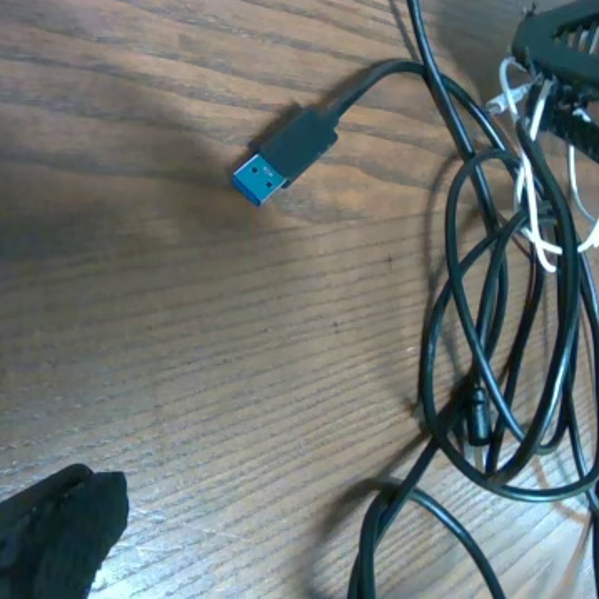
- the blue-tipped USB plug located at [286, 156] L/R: Left
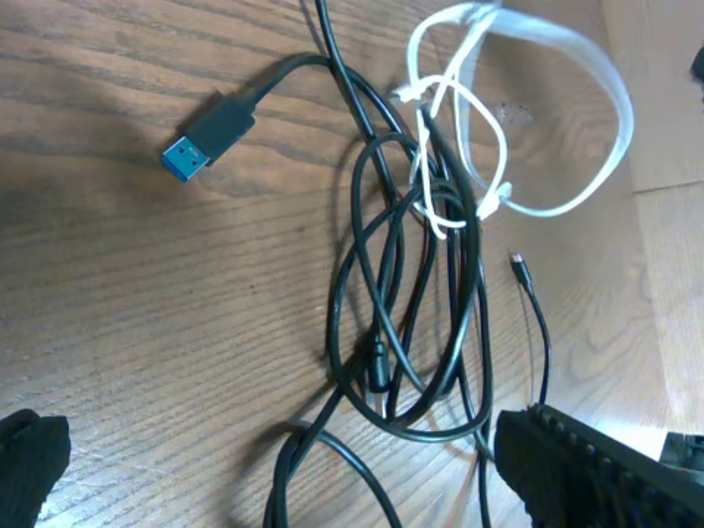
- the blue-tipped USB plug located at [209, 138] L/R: Left
